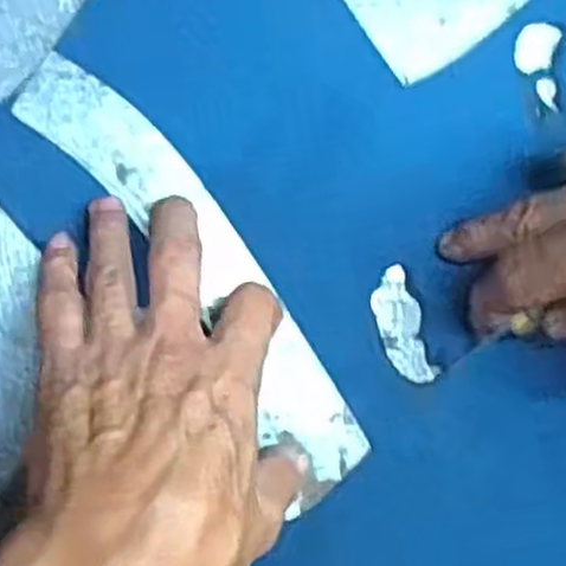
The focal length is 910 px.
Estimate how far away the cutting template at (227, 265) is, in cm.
38.0
